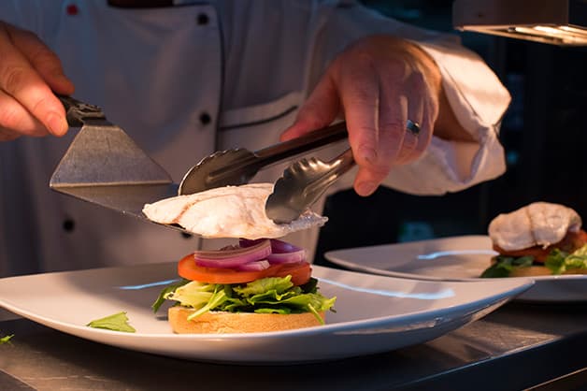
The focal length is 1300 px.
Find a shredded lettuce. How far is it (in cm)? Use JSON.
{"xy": [250, 296], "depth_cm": 88.6}
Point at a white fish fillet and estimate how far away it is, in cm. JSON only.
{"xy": [227, 213], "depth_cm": 84.9}
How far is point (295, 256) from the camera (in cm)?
92.1
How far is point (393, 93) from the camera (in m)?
1.064
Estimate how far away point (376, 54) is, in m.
1.110
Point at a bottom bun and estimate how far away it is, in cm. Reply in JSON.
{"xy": [237, 321], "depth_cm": 87.8}
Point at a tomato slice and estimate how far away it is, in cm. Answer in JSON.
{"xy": [239, 275], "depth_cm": 89.2}
